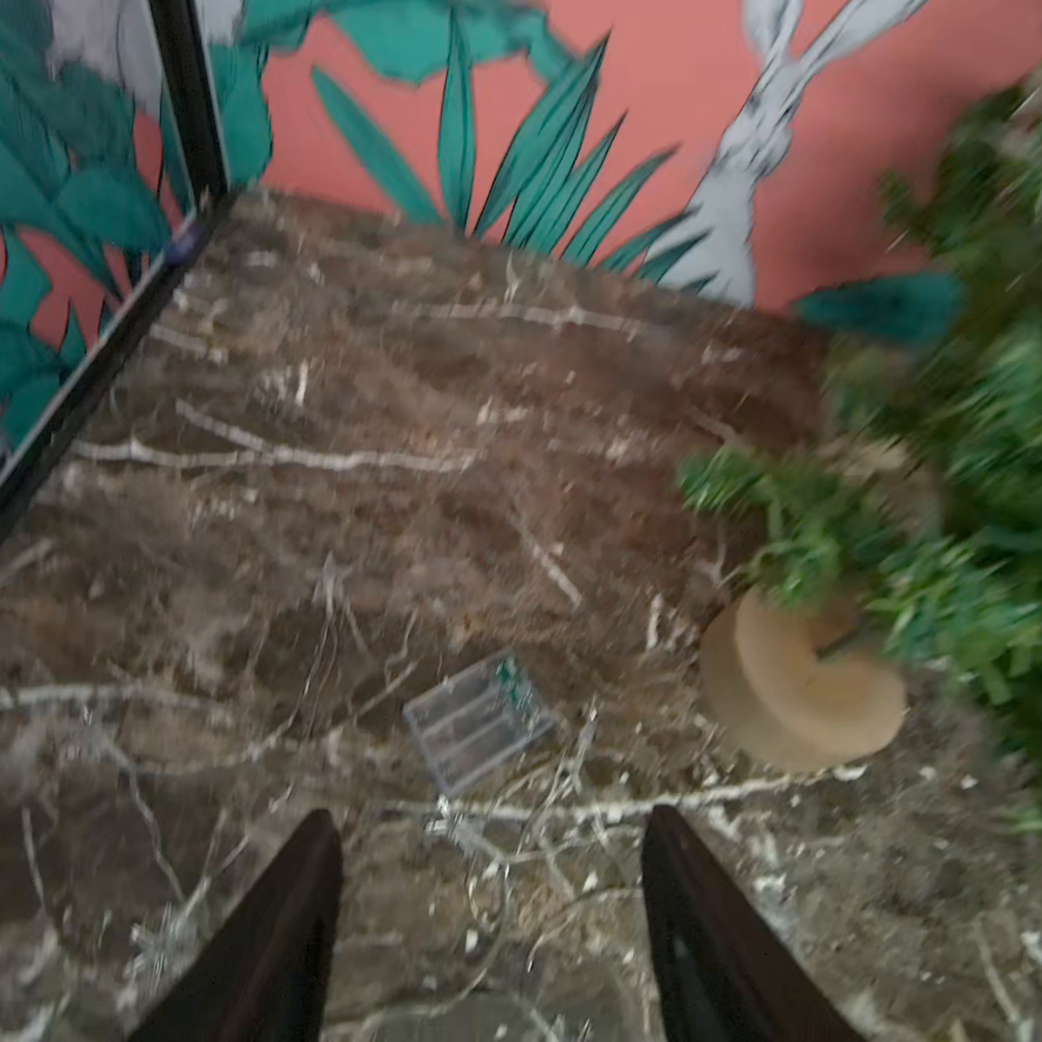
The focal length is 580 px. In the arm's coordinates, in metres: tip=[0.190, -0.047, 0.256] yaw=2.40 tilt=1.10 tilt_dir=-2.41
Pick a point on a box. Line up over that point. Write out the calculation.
Box: at (480, 722)
Spot straight below the gripper: (390, 917)
Offset right in the image ≈ 0.045 m
Offset up in the image ≈ 0.091 m
Image right, in the arm's axes = (cos(yaw), sin(yaw)) = (cos(2.40), sin(2.40)) = (-0.737, 0.675)
Image up, in the arm's axes = (-sin(yaw), cos(yaw)) = (-0.675, -0.737)
Move = offset right × image right + offset up × image up = 0.045 × (-0.737, 0.675) + 0.091 × (-0.675, -0.737) = (-0.095, -0.037) m
New position = tip + move = (0.190, -0.047) + (-0.095, -0.037) = (0.095, -0.084) m
Length of the move = √((-0.095)² + (-0.037)²) = 0.102 m
Lined up before moving (within 0.02 m)? 0.102 ≥ 0.02, so no
